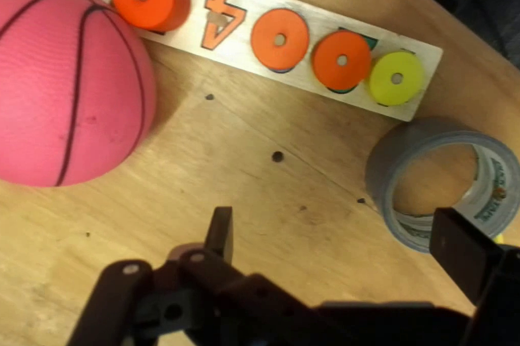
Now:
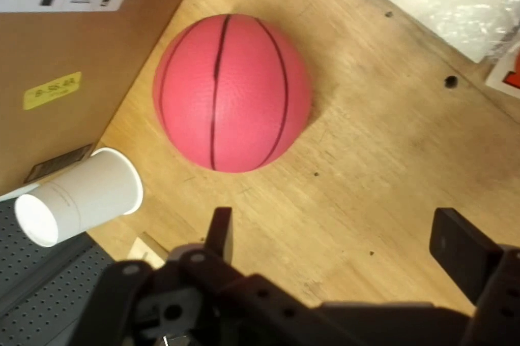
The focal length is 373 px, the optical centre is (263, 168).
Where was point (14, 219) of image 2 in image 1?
out of view
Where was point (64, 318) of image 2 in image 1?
out of view
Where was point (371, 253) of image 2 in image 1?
[87, 234]
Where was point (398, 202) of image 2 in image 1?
hidden
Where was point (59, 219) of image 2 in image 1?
out of view
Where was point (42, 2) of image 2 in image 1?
out of view
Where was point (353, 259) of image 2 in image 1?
[72, 246]
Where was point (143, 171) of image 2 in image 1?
out of view
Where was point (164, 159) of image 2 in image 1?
out of view
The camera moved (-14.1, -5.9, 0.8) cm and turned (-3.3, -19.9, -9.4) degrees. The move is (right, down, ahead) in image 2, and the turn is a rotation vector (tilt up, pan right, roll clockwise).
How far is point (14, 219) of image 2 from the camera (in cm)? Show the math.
Match in image 1: out of view, so can't triangulate
Depth by eye ≈ 107.2 cm
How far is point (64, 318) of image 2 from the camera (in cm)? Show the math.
Match in image 1: out of view, so can't triangulate
Depth by eye ≈ 96.8 cm
